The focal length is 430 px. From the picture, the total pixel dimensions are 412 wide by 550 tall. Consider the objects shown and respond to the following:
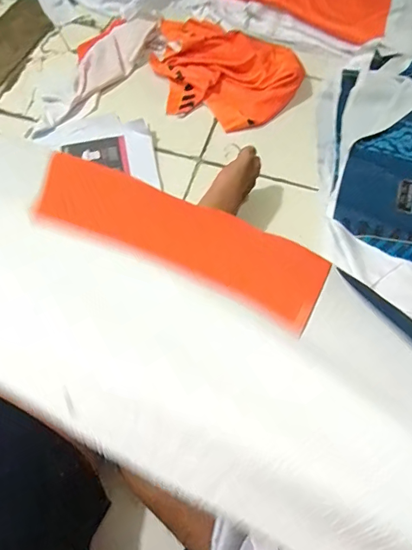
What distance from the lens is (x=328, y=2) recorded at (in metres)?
0.954

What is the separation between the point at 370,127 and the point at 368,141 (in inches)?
1.73

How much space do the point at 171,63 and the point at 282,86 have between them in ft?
0.739

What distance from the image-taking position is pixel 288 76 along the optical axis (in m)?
0.829

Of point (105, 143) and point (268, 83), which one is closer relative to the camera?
point (105, 143)

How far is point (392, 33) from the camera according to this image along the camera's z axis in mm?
912

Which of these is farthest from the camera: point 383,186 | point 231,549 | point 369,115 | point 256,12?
point 256,12

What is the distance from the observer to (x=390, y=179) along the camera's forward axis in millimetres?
723

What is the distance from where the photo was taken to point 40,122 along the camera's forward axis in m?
0.768

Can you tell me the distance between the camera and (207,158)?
758mm

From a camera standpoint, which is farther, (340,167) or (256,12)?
(256,12)

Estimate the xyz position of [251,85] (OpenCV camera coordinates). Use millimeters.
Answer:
(88, -365, 837)

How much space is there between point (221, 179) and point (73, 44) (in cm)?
52.0

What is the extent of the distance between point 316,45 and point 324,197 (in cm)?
44.1

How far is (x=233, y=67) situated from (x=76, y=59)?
30.9 centimetres

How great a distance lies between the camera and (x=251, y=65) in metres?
0.856

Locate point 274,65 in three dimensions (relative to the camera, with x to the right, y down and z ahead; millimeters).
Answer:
(132, -407, 844)

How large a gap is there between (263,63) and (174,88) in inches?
7.19

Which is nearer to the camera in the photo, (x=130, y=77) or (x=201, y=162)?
(x=201, y=162)

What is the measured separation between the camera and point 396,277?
24.31 inches

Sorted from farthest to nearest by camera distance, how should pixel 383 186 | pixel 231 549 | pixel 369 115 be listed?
pixel 369 115 > pixel 383 186 > pixel 231 549

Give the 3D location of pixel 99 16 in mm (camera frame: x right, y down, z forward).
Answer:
(-235, -572, 960)

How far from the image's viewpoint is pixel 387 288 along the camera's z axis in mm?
605
